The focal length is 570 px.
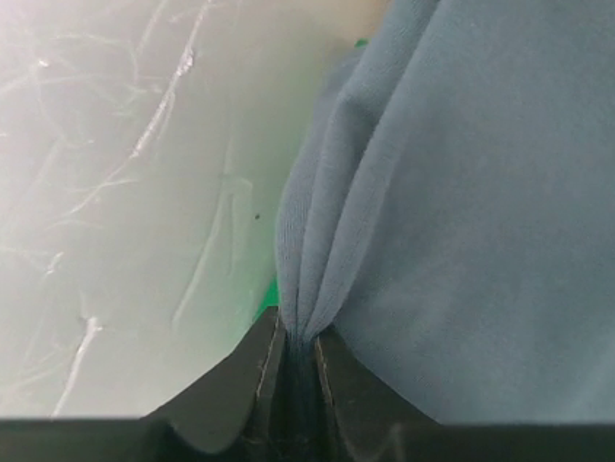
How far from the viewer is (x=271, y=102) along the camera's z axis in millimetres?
295

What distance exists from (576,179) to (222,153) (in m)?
0.168

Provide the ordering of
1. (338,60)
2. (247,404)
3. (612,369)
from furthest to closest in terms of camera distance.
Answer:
(338,60)
(612,369)
(247,404)

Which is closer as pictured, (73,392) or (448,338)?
(448,338)

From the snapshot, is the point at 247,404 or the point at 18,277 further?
the point at 18,277

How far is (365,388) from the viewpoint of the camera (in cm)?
9.1

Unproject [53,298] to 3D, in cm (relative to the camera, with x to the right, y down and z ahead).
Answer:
(-10.3, 2.7, 23.0)

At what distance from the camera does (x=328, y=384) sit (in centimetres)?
9.3

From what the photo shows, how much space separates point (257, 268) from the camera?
332 millimetres

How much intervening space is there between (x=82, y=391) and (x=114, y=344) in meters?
0.025

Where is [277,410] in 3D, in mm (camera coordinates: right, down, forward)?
(-6, 34, 106)

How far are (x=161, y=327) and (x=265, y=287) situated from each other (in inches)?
3.15

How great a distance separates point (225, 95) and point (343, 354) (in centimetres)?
18.8

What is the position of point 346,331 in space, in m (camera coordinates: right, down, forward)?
(0.009, 0.023, 0.130)

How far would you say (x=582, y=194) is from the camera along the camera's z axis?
16.2cm

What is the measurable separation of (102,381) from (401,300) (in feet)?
0.590

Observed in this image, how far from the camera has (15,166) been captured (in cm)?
20.1

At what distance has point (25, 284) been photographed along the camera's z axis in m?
0.218

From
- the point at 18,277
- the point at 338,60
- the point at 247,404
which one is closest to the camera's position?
the point at 247,404

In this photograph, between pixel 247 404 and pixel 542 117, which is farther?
pixel 542 117

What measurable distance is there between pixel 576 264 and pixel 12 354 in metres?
0.208

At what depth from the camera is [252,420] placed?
7.9 cm

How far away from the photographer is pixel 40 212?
0.214m
